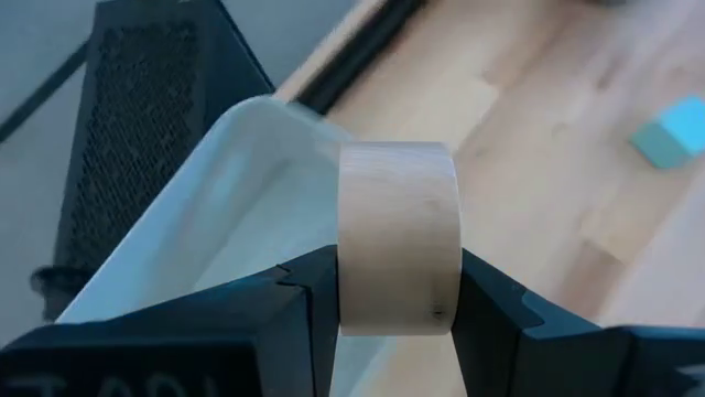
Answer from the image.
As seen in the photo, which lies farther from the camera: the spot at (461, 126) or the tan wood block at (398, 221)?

spot at (461, 126)

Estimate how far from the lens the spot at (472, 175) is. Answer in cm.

24.8

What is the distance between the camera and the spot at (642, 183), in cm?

23.3

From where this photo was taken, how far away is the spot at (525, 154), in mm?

247

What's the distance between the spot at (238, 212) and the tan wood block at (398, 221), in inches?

6.8

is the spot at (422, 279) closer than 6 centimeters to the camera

no

